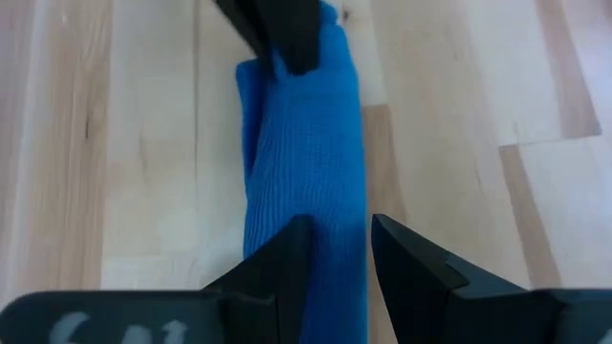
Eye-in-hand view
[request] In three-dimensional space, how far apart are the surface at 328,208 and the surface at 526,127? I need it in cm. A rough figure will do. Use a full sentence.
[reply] The estimated distance from the surface at 526,127 to the surface at 328,208 is 10 cm.
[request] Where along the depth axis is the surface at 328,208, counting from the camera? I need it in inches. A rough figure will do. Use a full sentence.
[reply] Along the camera's viewing axis, the surface at 328,208 is 4 in out.
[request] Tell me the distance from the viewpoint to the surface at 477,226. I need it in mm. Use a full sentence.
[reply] In camera coordinates, the surface at 477,226 has a depth of 125 mm.
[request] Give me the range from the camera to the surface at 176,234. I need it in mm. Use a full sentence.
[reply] Relative to the camera, the surface at 176,234 sits at a depth of 135 mm.
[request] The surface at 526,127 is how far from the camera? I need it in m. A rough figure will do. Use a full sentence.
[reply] In camera coordinates, the surface at 526,127 has a depth of 0.13 m.
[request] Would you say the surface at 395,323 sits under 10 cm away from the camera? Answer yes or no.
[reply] Yes.
